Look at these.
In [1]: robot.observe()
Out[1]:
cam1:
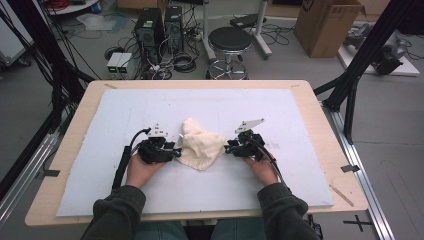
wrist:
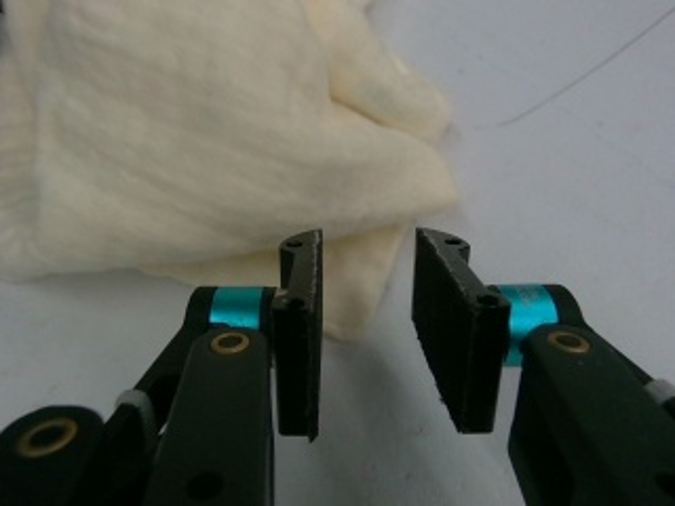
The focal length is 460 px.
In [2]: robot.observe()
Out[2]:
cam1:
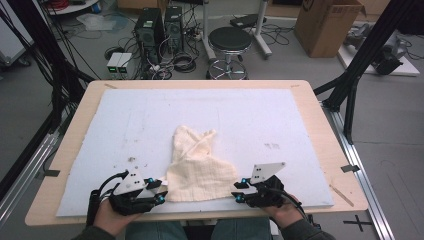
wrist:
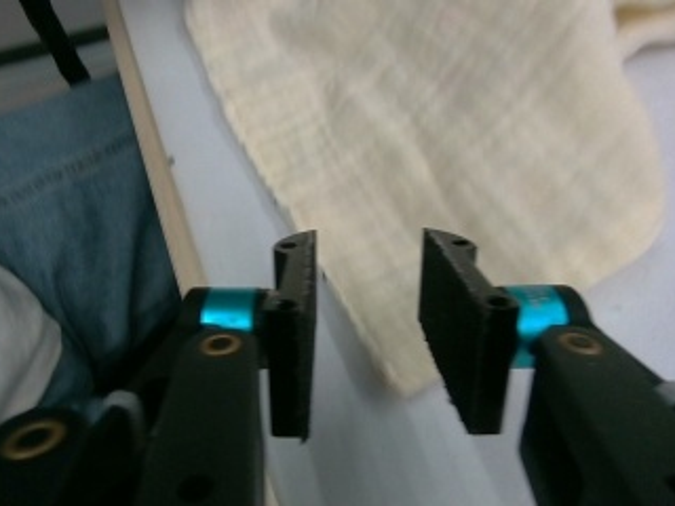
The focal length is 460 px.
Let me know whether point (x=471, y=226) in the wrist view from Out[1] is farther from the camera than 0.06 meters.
yes
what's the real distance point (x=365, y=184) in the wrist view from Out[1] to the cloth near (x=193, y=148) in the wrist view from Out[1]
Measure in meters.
About 0.039 meters, straight-line.
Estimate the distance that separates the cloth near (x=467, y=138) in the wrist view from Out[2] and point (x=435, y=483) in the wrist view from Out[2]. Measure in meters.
Estimated: 0.120 meters.
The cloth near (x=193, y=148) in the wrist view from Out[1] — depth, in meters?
It's roughly 0.095 meters from the lens.
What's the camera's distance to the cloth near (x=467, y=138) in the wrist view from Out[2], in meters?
Its depth is about 0.175 meters.
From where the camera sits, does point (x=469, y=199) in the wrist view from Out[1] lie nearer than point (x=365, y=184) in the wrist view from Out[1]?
no
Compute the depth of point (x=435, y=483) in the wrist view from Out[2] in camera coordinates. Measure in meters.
Depth: 0.116 meters.
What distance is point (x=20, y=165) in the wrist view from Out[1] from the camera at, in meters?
Roughly 0.145 meters from the viewpoint.
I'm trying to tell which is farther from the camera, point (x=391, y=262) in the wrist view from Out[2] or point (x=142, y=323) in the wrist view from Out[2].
Point (x=142, y=323) in the wrist view from Out[2] is further.
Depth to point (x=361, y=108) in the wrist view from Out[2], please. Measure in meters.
Looks like 0.185 meters.
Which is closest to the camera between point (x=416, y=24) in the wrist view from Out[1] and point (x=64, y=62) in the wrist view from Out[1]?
Point (x=64, y=62) in the wrist view from Out[1] sits closer.
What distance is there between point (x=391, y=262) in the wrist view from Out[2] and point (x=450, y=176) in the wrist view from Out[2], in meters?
The distance is about 0.042 meters.
